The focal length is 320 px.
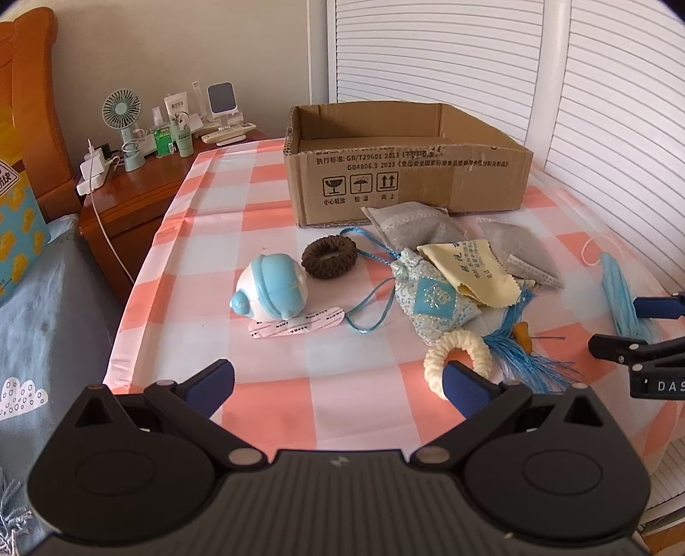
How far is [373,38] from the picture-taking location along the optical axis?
0.690m

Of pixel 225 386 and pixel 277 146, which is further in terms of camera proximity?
pixel 277 146

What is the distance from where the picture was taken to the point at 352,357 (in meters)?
0.202

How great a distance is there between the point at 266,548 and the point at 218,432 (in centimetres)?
3.7

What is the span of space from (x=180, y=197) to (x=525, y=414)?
1.407 feet

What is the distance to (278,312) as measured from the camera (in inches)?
8.00

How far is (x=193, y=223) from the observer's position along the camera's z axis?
1.041ft

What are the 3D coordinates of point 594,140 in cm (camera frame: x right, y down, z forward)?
(41.4, -23.8, 34.9)

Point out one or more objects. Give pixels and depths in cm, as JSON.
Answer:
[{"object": "checked tablecloth", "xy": [205, 239], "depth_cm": 29.8}, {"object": "small fan", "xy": [121, 111], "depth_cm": 54.2}, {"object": "yellow cloth", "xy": [475, 267], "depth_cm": 25.6}]

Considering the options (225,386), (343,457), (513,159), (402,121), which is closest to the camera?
(343,457)

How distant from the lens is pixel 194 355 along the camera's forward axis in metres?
0.203

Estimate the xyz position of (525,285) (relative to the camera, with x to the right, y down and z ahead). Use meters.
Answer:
(0.153, -0.001, 0.229)

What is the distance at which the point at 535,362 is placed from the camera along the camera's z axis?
18.3cm

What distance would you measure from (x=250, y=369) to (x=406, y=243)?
15.7 cm

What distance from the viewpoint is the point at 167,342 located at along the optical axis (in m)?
0.210

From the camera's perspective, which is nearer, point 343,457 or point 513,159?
point 343,457

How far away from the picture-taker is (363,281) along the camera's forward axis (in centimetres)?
25.3

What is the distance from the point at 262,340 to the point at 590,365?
0.792 feet
